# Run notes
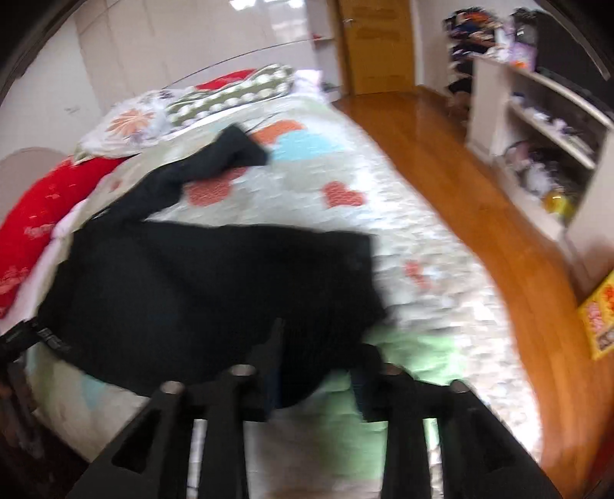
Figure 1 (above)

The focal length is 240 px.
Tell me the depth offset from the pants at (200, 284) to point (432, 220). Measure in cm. 6.3 cm.
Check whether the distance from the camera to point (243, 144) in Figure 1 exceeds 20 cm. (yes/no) Yes.
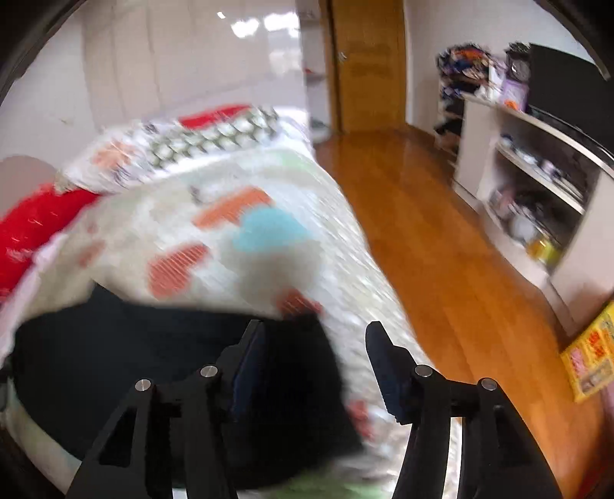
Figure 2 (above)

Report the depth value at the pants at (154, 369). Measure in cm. 15.3 cm.
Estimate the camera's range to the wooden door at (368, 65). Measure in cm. 187.1 cm.
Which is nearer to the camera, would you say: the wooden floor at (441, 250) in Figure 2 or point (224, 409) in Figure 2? Point (224, 409) in Figure 2.
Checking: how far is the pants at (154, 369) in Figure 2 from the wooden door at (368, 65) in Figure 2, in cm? 295.8 cm.
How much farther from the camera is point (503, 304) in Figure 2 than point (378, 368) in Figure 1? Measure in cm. 65.7 cm.
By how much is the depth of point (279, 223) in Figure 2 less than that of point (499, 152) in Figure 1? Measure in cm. 64.3 cm.
